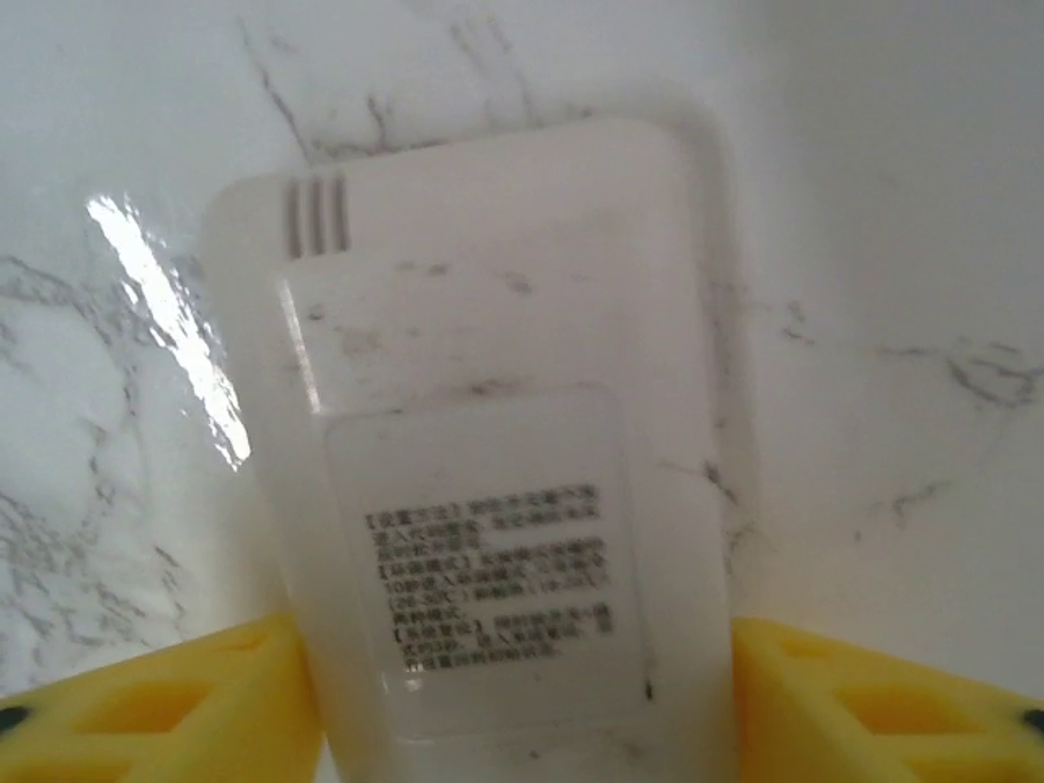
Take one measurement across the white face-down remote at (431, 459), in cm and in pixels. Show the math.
True size ≈ 5.2 cm
Endpoints: (256, 466), (717, 449)
Apparent size = √((717 − 256)² + (466 − 449)²) = 461 px
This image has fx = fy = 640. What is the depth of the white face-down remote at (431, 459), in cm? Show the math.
Depth = focal length × true size ÷ apparent size = 640 × 5.2 ÷ 461 = 7.2 cm
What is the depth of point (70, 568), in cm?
9.0
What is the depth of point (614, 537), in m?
0.071
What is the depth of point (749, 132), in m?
0.077
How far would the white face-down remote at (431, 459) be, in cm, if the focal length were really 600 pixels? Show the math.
Depth = focal length × true size ÷ apparent size = 600 × 5.2 ÷ 461 = 6.8 cm
